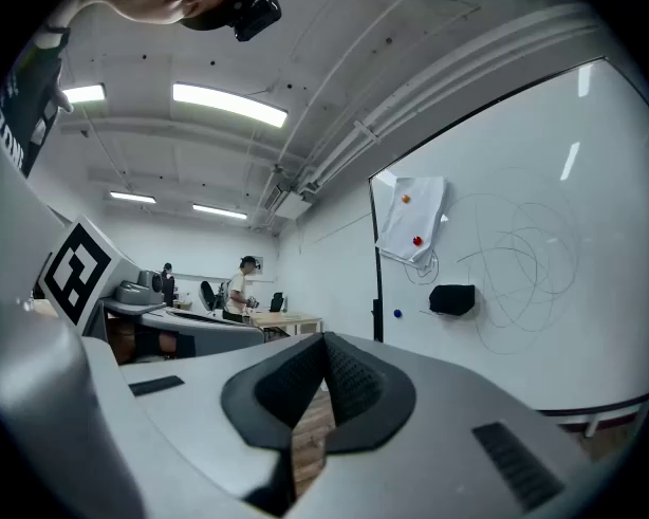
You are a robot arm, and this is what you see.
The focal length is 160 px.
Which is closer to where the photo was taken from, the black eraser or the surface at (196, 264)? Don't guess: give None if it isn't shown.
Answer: Closer: the black eraser
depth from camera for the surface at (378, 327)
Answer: It's roughly 58.7 cm from the lens.
